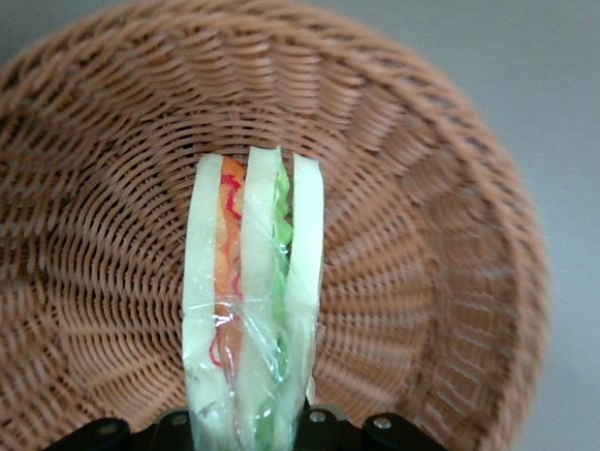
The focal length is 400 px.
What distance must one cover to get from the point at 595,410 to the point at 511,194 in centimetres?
18.1

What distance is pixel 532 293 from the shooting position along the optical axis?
0.566 ft

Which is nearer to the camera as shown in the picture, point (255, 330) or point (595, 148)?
point (255, 330)

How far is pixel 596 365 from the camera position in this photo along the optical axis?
0.787 feet

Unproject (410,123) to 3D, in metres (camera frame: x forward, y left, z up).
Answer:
(0.173, -0.048, 0.044)

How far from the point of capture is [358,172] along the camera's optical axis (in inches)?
8.12

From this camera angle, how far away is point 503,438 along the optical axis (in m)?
0.186

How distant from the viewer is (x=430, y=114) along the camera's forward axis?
0.162 m

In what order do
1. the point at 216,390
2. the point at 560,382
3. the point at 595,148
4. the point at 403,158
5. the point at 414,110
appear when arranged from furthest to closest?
1. the point at 560,382
2. the point at 595,148
3. the point at 403,158
4. the point at 414,110
5. the point at 216,390

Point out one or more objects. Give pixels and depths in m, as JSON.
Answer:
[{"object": "basket", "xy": [433, 235], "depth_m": 0.207}, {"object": "sandwich", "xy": [248, 307], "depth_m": 0.142}]

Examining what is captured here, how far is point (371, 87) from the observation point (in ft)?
0.549

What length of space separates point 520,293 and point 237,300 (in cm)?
12.4

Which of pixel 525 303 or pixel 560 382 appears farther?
pixel 560 382

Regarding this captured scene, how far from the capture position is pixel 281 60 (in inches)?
6.76

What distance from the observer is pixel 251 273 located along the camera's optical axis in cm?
14.7

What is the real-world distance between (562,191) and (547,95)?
2.12 inches

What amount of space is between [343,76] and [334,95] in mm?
13

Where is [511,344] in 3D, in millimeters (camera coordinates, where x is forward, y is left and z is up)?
(182, -98, -55)
